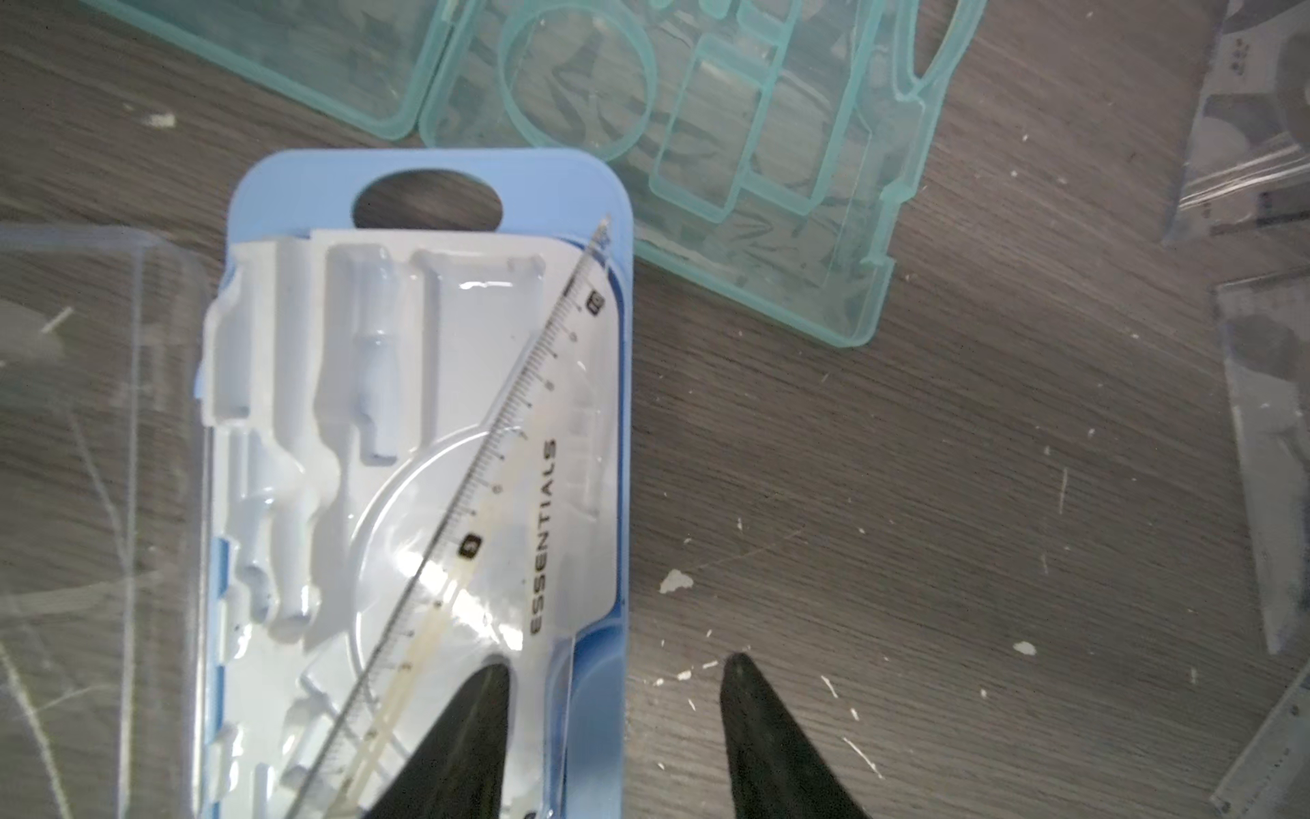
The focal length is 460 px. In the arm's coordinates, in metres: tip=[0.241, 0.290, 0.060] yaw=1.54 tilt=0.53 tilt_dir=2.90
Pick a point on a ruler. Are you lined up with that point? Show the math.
Ruler: at (343, 774)
Spot straight below the gripper: (618, 596)
Offset right in the picture ≈ -0.068 m
Offset up in the picture ≈ -0.029 m
Picture right, in the arm's axes = (cos(yaw), sin(yaw)) = (cos(1.54), sin(1.54)) = (0.031, 1.000)
Picture up, in the arm's axes = (-sin(yaw), cos(yaw)) = (-1.000, 0.031)
Move = offset right · picture right + offset up · picture up = -0.068 · (0.031, 1.000) + (-0.029) · (-1.000, 0.031) = (0.027, -0.069) m
New position = tip + move = (0.241, 0.290) + (0.027, -0.069) = (0.268, 0.221) m
Length of the move = √(0.027² + (-0.069)²) = 0.074 m
Lined up (within 0.02 m)? 0.074 ≥ 0.02, so no
